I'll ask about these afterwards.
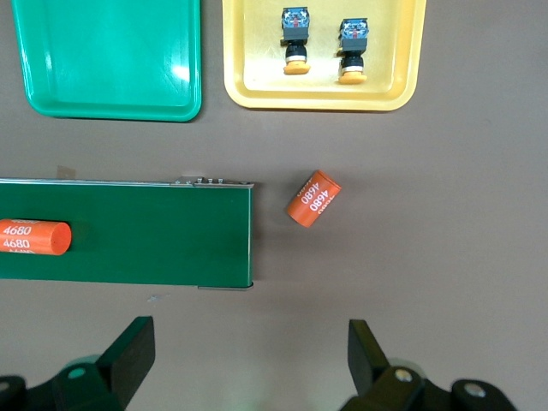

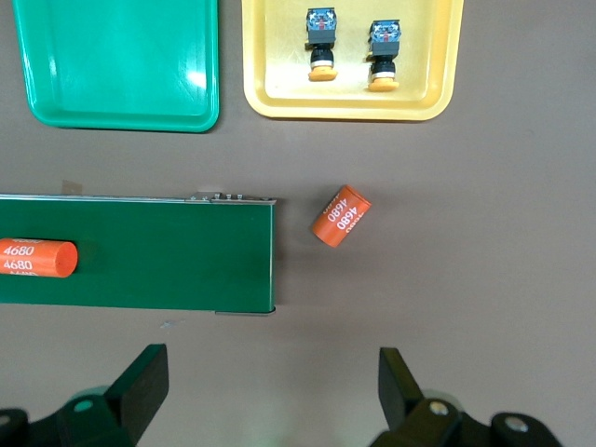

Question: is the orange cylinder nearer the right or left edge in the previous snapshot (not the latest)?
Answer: Left

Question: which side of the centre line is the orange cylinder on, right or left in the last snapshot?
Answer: Left

